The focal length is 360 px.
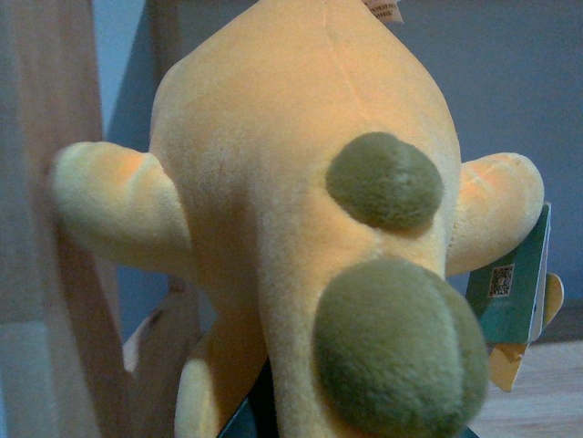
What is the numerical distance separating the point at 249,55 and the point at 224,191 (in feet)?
0.14

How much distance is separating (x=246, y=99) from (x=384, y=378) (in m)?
0.07

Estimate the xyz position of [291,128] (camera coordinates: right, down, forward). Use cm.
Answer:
(0.0, -2.0, 7.7)

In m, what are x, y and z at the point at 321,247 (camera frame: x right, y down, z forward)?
(0.005, 0.004, 0.061)

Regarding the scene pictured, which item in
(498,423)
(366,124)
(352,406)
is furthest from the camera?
(498,423)

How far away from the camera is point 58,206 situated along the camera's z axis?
0.11m

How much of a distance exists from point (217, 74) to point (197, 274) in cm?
5.9

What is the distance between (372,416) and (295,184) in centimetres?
3.9

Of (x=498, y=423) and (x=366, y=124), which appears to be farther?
(x=498, y=423)

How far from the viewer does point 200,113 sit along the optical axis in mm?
101

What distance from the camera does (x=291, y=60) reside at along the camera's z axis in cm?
9.5

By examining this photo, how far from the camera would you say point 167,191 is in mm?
103

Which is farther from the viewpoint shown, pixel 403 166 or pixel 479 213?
pixel 479 213

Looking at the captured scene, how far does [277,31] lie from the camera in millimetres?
105

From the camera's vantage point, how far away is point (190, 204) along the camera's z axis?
103mm

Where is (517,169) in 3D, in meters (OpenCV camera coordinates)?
(0.084, -0.020, 0.134)

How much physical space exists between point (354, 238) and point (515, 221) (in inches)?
3.98

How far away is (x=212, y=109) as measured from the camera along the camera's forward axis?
98 millimetres

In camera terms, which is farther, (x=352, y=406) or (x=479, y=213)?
(x=479, y=213)

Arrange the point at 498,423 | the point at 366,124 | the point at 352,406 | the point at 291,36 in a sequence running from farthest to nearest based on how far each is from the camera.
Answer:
1. the point at 498,423
2. the point at 291,36
3. the point at 366,124
4. the point at 352,406

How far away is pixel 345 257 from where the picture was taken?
0.06 m

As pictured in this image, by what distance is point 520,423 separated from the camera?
0.843ft
